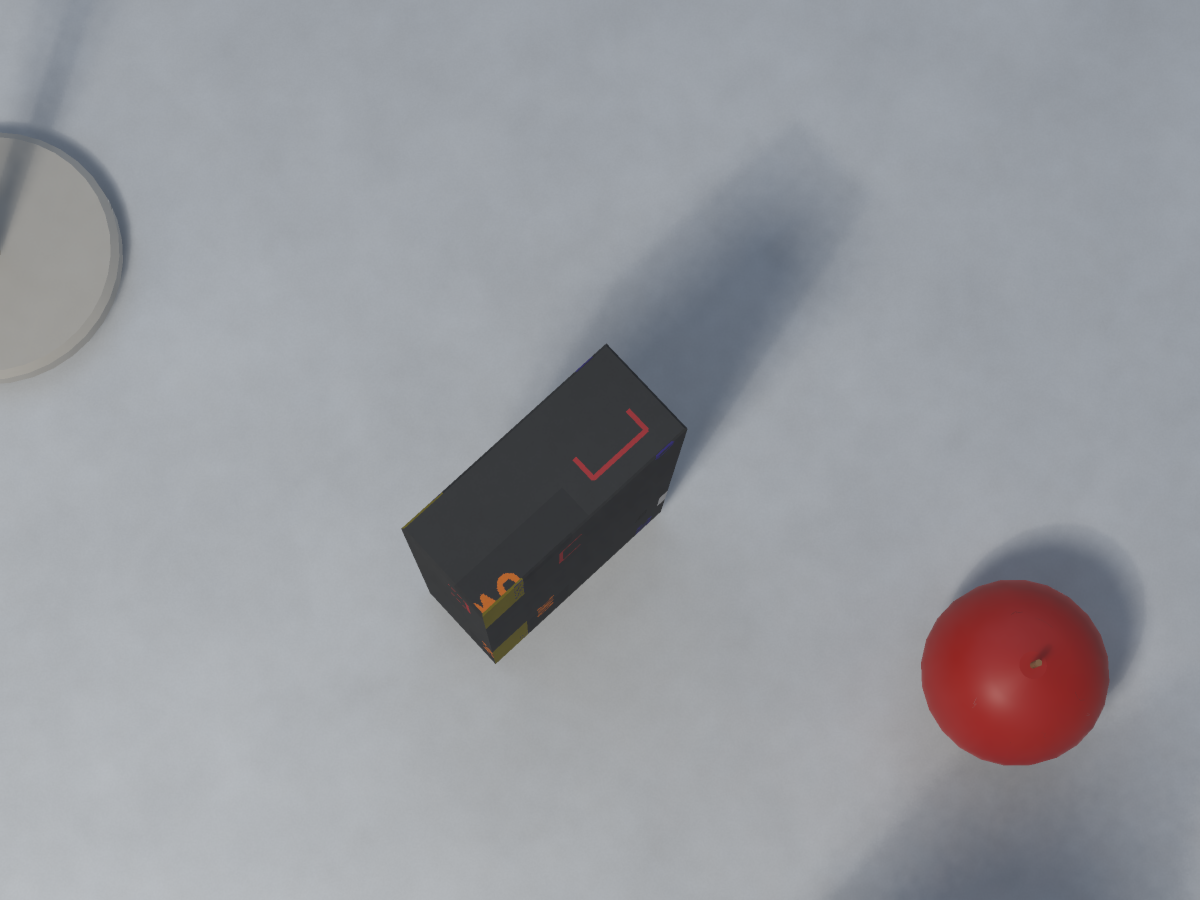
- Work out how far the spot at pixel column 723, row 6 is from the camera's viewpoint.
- 954 mm
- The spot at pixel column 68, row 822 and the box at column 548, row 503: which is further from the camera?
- the spot at pixel column 68, row 822
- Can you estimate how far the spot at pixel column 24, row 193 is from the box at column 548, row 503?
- 316 mm
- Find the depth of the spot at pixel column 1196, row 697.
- 905 mm
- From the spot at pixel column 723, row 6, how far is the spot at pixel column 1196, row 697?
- 353 mm
